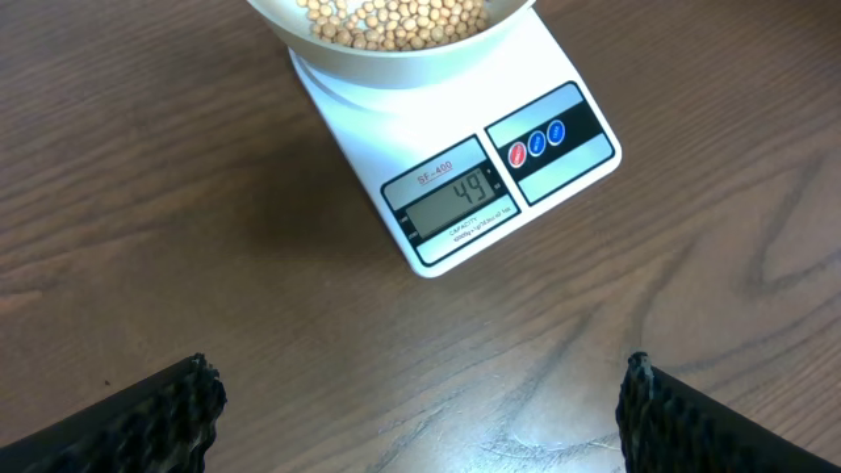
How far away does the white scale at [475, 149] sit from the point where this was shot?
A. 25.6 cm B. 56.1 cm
A. 25.6 cm

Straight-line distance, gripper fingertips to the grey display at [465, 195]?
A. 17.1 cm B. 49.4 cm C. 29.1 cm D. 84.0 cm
A. 17.1 cm

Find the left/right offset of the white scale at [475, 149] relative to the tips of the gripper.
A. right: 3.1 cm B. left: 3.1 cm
A. right: 3.1 cm

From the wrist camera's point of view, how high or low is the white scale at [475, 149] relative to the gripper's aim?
up: 0.7 cm

